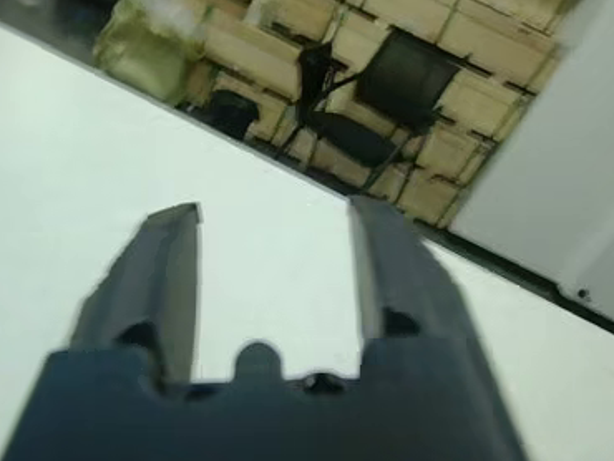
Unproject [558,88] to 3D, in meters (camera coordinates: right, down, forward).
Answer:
(1.282, -0.727, 2.621)

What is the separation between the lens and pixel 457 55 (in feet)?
9.30

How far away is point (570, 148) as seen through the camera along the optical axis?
2680 millimetres

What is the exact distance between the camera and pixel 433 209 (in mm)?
3096

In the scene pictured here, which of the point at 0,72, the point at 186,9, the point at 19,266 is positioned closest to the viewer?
the point at 19,266

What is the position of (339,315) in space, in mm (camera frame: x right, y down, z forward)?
(28, 75, 436)

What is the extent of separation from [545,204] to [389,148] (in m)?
1.06

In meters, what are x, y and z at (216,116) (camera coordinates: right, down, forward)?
(-0.471, -0.591, 2.533)

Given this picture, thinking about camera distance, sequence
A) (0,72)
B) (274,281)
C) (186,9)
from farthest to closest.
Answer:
(186,9) > (0,72) > (274,281)

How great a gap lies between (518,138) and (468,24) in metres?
0.69

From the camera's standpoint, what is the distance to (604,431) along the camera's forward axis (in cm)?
46.7

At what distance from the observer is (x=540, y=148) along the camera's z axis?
8.944ft

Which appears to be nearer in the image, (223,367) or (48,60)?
(223,367)

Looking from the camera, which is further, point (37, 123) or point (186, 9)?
point (186, 9)

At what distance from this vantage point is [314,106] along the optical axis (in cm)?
260.3

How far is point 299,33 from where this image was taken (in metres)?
3.14

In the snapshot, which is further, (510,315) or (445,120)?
(445,120)

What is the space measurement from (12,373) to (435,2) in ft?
9.91

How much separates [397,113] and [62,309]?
2.45 m

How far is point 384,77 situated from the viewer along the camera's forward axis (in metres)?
2.58

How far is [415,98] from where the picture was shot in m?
2.50

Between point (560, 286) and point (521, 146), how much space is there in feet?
2.76

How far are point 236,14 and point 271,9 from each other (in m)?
0.31
